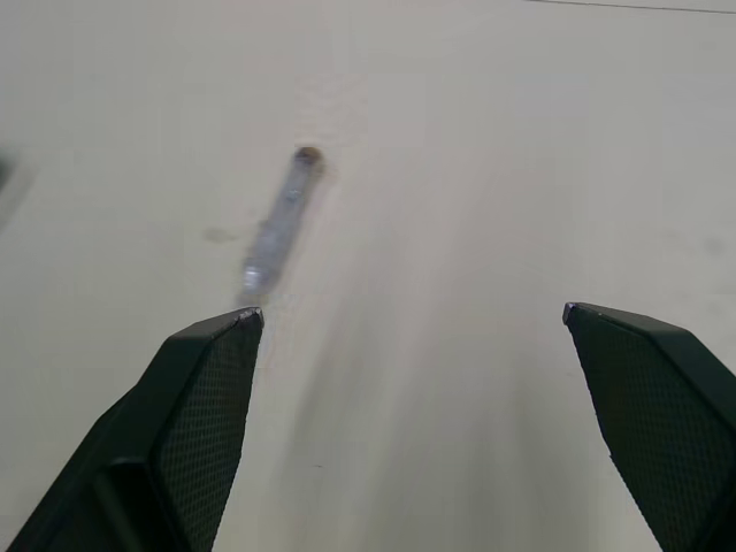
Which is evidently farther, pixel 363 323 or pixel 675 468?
pixel 363 323

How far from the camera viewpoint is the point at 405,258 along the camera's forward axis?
0.649 feet

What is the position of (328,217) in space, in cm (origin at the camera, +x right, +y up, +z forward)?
(-1.9, 2.8, 21.3)

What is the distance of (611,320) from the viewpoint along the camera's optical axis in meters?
0.085

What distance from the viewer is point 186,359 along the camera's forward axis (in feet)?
0.228

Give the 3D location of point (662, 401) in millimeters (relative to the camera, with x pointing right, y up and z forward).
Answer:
(44, -19, 69)

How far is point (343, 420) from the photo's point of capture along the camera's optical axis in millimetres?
168

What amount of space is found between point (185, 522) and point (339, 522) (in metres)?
0.098

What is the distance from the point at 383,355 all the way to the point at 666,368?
11.8cm

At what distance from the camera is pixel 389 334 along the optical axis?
182mm

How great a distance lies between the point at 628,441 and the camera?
0.260 feet

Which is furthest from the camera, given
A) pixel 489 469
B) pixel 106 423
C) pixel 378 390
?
pixel 378 390

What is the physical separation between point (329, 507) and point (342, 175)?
0.478ft

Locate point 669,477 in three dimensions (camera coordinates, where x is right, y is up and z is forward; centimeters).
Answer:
(4.5, -3.0, 6.8)

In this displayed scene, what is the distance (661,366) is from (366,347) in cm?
12.2

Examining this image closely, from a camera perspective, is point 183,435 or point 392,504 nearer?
point 183,435

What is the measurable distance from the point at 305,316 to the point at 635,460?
136mm

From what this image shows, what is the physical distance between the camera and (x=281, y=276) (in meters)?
0.202

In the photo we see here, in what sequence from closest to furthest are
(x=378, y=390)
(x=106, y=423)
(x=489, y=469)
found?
1. (x=106, y=423)
2. (x=489, y=469)
3. (x=378, y=390)

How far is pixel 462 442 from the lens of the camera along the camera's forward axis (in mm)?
151

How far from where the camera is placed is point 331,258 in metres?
0.203

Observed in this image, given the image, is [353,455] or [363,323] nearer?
[353,455]
